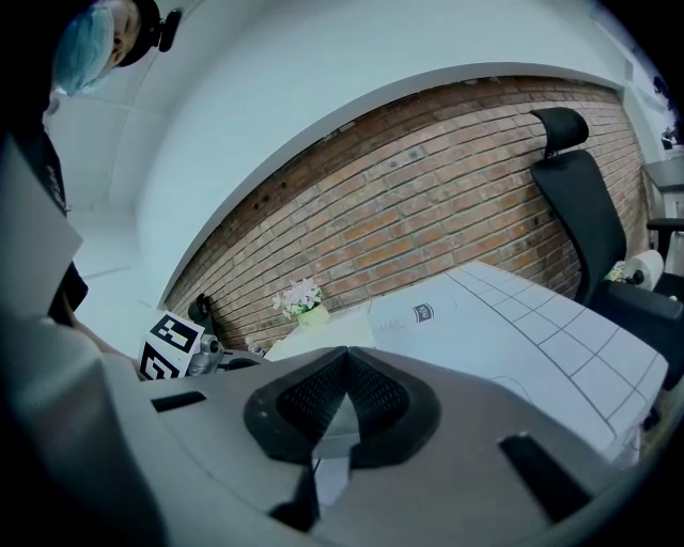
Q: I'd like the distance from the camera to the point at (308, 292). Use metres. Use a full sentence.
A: The camera sees the point at (308, 292) at a depth of 0.581 m.
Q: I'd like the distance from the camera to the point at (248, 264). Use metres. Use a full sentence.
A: The camera sees the point at (248, 264) at a depth of 0.845 m.
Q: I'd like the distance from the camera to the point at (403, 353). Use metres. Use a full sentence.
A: The camera sees the point at (403, 353) at a depth of 0.281 m.
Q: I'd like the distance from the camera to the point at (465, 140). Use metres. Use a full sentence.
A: The camera sees the point at (465, 140) at a depth of 0.422 m.
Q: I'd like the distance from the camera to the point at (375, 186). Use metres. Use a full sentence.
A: The camera sees the point at (375, 186) at a depth of 0.569 m.
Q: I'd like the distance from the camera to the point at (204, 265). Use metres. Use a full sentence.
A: The camera sees the point at (204, 265) at a depth of 1.007 m.
